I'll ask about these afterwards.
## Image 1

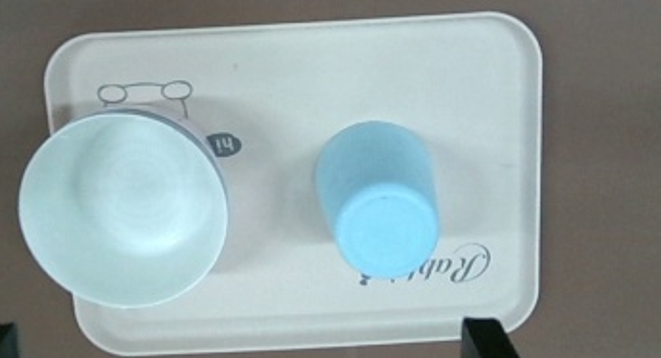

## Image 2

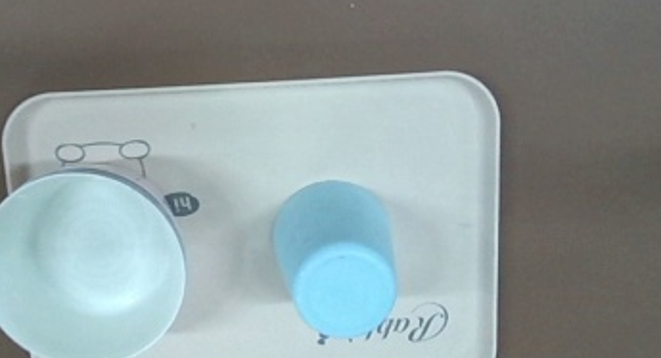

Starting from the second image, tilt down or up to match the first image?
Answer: down
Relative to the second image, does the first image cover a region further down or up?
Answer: down
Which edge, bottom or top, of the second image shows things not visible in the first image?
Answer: top
